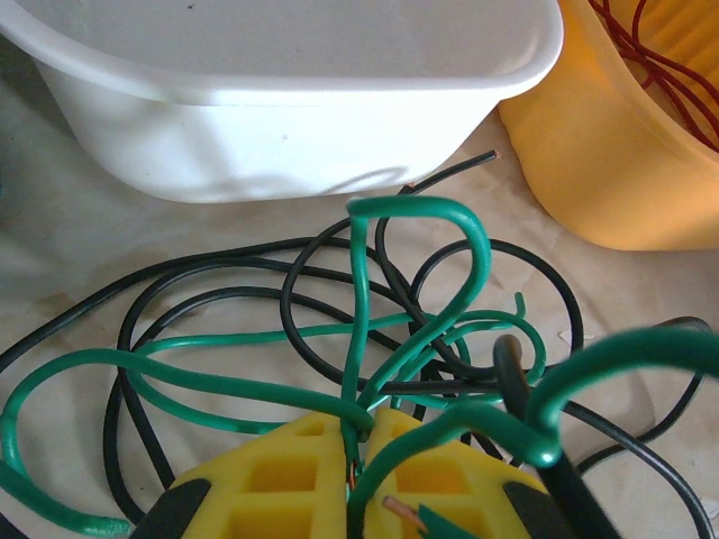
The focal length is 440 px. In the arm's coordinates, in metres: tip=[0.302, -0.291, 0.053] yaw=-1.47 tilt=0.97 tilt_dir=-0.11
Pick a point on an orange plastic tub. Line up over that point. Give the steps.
Orange plastic tub: pixel (615, 168)
Spot straight below the gripper: (355, 434)
Error right in the image: about 0.097 m
Error up in the image: about 0.095 m
Image right, in the arm's axes = (cos(yaw), sin(yaw)) = (cos(-1.47), sin(-1.47)) = (0.101, -0.995)
Image up, in the arm's axes = (-sin(yaw), cos(yaw)) = (0.995, 0.101)
Move = error right * image right + error up * image up = 0.097 * (0.101, -0.995) + 0.095 * (0.995, 0.101) = (0.104, -0.087) m
Goal = tip + move = (0.302, -0.291) + (0.104, -0.087) = (0.406, -0.378) m
Distance to move = sqrt(0.104^2 + (-0.087)^2) = 0.136 m
Lined up already (within 0.02 m)? 0.136 >= 0.02, so no
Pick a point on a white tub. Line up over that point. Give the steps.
White tub: pixel (200, 100)
Spot straight below the gripper: (355, 434)
Error right in the image: about -0.041 m
Error up in the image: about 0.060 m
Image right, in the arm's axes = (cos(yaw), sin(yaw)) = (cos(-1.47), sin(-1.47)) = (0.101, -0.995)
Image up, in the arm's axes = (-sin(yaw), cos(yaw)) = (0.995, 0.101)
Move = error right * image right + error up * image up = -0.041 * (0.101, -0.995) + 0.060 * (0.995, 0.101) = (0.056, 0.047) m
Goal = tip + move = (0.302, -0.291) + (0.056, 0.047) = (0.358, -0.244) m
Distance to move = sqrt(0.056^2 + 0.047^2) = 0.073 m
Lined up already (within 0.02 m)? 0.073 >= 0.02, so no
